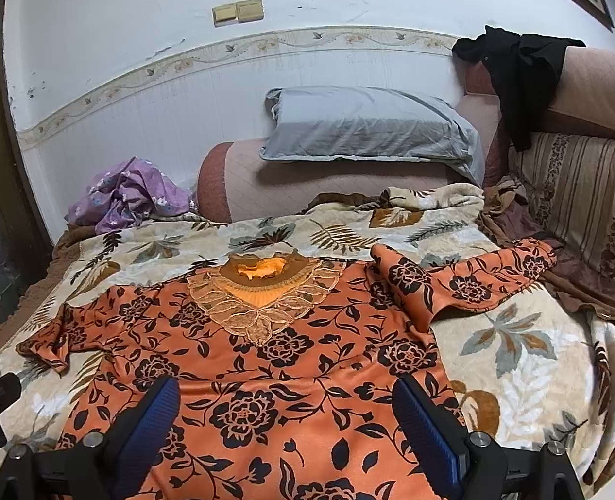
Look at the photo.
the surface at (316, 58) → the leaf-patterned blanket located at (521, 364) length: 103.2 cm
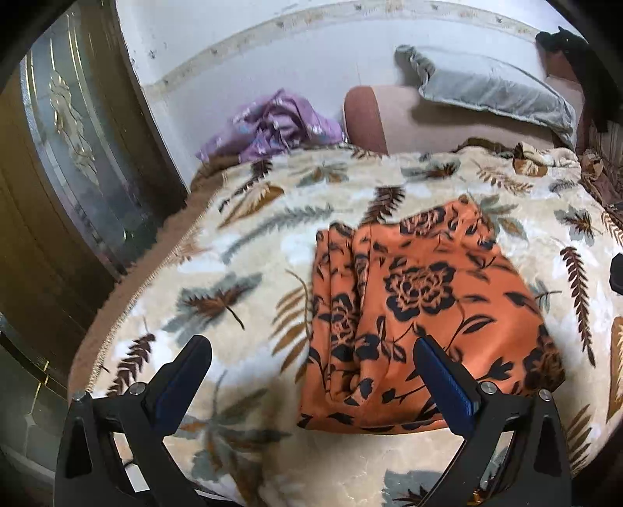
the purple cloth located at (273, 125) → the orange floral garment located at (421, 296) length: 59.3 cm
